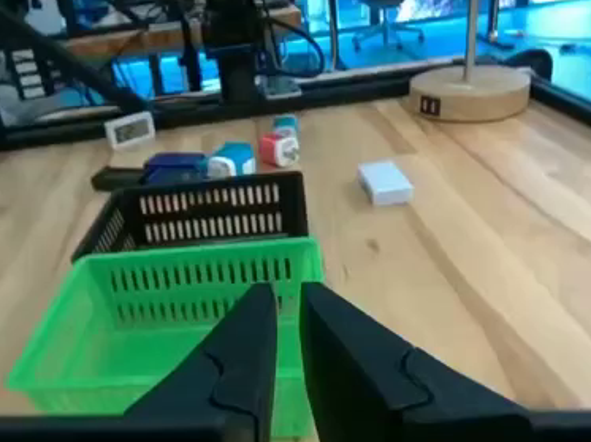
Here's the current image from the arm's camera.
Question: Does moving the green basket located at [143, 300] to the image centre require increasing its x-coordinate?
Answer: yes

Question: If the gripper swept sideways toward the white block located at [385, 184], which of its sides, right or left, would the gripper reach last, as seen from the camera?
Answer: right

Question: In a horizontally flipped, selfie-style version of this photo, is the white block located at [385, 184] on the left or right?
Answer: left

